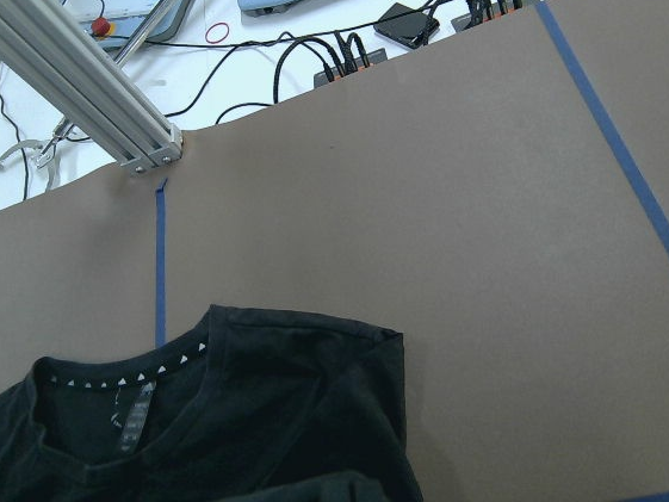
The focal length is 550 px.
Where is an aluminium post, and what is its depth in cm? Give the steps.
Position in the image: (63, 73)
Edge pixels: (20, 77), (71, 19)
Size in the image = √((71 − 20)² + (77 − 19)²) = 77 px
Actual size ≈ 6.6 cm
Distance = focal length × actual size / size in the image = 550 × 6.6 / 77 = 47.1 cm
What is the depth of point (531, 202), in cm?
42.0
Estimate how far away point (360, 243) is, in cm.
45.8
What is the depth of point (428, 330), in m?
0.404
